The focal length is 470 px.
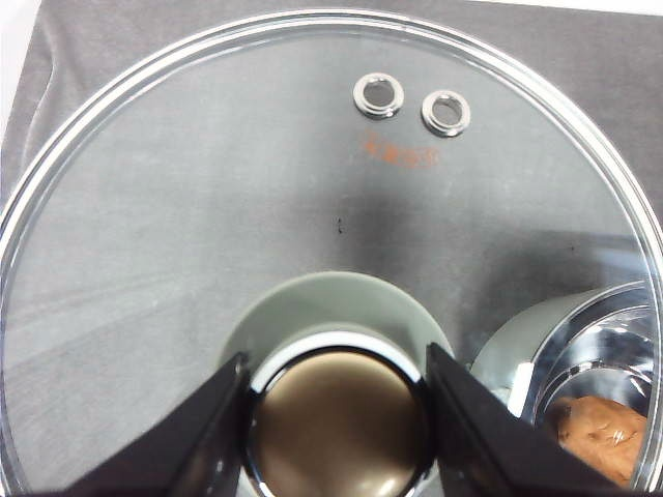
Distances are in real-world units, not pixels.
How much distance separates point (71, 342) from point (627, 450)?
0.47m

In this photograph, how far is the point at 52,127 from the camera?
1.654ft

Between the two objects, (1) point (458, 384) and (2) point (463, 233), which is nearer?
(1) point (458, 384)

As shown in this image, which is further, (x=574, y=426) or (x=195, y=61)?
(x=574, y=426)

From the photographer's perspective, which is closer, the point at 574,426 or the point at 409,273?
the point at 574,426

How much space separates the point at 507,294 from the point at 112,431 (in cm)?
38.7

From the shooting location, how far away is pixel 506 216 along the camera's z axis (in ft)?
1.60

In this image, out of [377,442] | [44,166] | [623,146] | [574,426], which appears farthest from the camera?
[623,146]

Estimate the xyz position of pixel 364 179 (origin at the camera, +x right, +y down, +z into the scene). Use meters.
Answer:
(0.020, -0.072, 0.497)

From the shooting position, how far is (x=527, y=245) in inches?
18.88

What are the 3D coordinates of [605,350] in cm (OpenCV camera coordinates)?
(20.0, 7.9, 36.3)

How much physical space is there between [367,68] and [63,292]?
1.288ft

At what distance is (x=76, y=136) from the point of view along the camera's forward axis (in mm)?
161

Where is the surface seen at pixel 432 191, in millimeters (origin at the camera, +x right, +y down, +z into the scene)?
(92, -60, 495)

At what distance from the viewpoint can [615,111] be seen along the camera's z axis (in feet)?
1.72

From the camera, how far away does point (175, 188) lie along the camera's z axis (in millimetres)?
488

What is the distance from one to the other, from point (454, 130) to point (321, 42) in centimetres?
18.4

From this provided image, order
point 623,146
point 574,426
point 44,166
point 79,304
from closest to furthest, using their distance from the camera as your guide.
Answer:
point 44,166 < point 574,426 < point 79,304 < point 623,146

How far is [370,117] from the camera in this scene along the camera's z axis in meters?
0.52

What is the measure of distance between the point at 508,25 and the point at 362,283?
548 mm

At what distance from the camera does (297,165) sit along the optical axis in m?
0.50

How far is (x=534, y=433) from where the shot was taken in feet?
0.23

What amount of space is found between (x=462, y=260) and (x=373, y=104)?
0.20 meters
